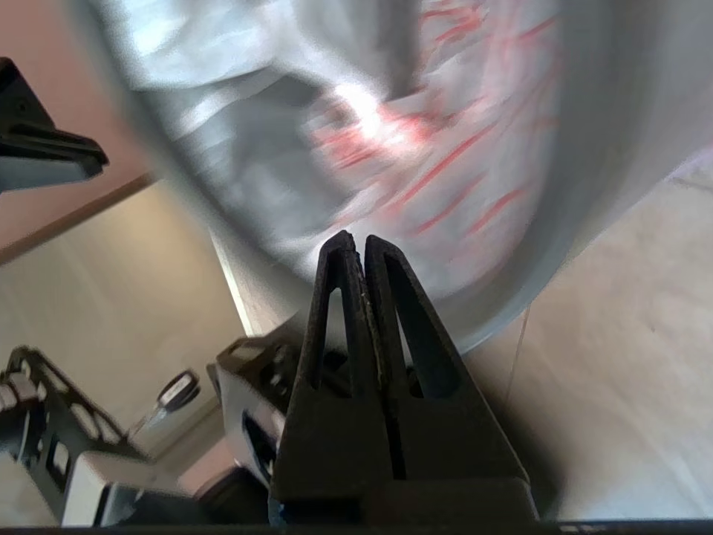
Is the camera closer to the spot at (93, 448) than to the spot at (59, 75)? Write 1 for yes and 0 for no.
1

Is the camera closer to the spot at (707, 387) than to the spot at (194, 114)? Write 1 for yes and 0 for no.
0

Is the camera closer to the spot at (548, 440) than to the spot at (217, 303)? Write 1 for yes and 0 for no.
1

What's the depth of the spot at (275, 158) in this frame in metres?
Looking through the camera, the spot at (275, 158) is about 0.245 metres away.

